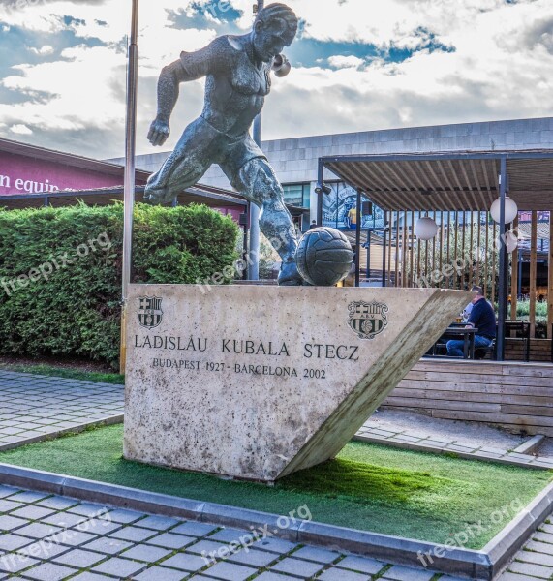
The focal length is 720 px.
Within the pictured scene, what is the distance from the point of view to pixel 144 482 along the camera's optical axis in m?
4.75

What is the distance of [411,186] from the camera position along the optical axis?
1281 centimetres

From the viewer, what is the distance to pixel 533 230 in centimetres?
1437

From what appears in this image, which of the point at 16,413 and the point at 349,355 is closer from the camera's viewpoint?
the point at 349,355

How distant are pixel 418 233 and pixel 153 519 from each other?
35.1ft

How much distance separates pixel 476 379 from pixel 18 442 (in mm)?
4858

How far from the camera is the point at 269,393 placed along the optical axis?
4.71 m

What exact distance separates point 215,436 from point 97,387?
4772 millimetres

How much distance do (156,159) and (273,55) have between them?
28.0m

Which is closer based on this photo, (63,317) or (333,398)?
(333,398)

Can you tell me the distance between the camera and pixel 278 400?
4.68 meters

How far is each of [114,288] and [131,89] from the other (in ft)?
9.69

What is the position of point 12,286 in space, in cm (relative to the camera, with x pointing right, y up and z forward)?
(-422, 7, 1153)

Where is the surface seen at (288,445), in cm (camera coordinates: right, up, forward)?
(7, -100, 465)

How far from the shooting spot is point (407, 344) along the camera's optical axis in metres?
4.52

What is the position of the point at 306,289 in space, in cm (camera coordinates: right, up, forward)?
(19, 1, 462)

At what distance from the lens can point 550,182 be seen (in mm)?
11781

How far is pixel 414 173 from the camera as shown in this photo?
11.8 metres

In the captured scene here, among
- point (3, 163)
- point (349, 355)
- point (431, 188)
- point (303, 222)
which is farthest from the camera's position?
point (303, 222)

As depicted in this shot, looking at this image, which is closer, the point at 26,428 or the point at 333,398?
the point at 333,398

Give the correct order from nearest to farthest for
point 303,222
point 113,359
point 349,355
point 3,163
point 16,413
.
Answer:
point 349,355 < point 16,413 < point 113,359 < point 3,163 < point 303,222

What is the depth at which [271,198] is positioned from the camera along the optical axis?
5609 millimetres

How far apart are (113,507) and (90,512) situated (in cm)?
15
